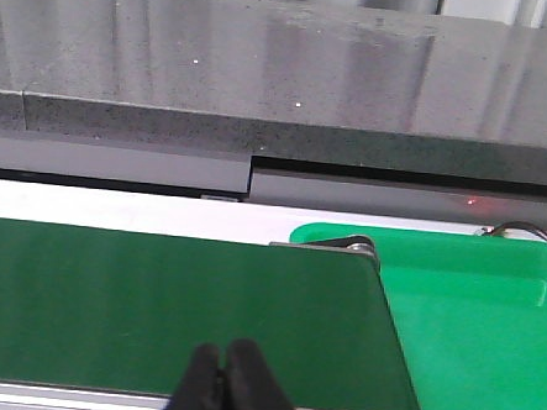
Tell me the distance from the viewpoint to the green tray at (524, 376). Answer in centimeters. 45.7 cm
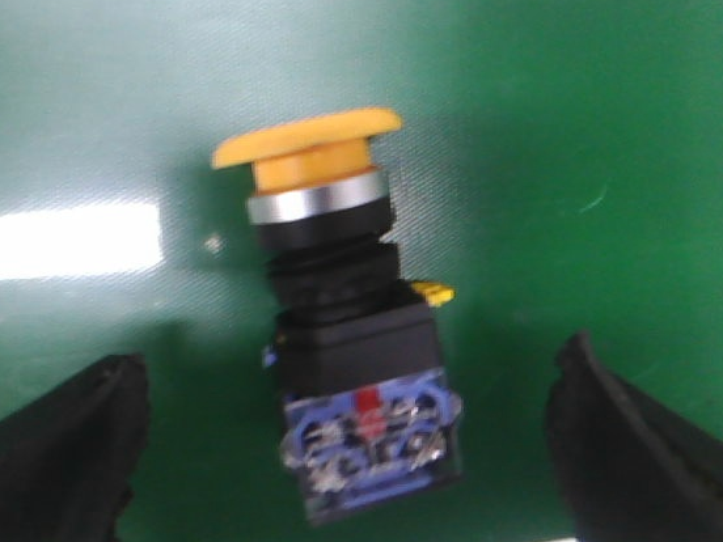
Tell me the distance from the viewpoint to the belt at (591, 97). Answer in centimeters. 15.8 cm
